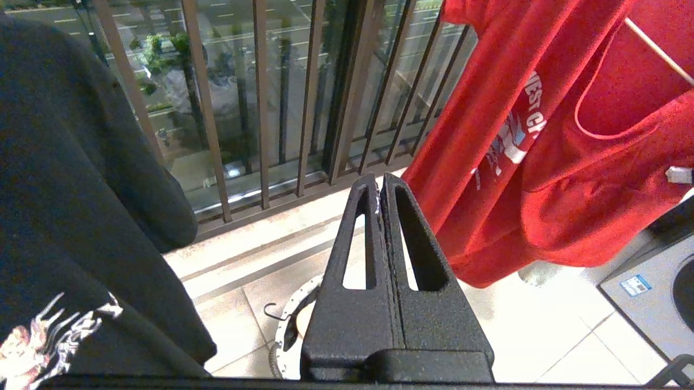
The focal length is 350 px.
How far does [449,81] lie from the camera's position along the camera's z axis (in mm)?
1167

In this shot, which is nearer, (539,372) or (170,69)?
(170,69)

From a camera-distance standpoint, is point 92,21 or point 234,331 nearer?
point 92,21

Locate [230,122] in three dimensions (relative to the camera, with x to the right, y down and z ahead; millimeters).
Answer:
(-286, -186, 852)

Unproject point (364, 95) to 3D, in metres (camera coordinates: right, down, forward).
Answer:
(0.047, -0.300, 1.013)

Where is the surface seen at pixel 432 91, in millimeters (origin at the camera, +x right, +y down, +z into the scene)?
(280, -358, 1164)

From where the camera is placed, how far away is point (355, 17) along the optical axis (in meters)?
0.793

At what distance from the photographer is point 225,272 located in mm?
1186

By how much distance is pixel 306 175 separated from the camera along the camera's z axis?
3.966ft

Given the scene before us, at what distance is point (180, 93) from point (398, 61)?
566mm

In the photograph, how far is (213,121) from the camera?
0.800 m

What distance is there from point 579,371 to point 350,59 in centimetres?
137.7

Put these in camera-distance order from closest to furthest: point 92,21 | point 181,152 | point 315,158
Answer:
point 92,21
point 181,152
point 315,158

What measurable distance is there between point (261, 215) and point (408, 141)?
1.933 ft

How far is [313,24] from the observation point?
741 mm

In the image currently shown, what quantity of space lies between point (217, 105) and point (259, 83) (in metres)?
0.111

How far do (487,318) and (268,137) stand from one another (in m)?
1.045

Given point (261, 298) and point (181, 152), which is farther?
point (261, 298)

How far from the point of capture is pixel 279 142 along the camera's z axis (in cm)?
100.0

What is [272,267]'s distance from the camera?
4.151 feet

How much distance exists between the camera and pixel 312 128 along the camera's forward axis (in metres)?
1.037

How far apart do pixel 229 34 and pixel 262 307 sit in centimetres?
87.4

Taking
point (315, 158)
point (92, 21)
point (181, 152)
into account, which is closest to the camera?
point (92, 21)
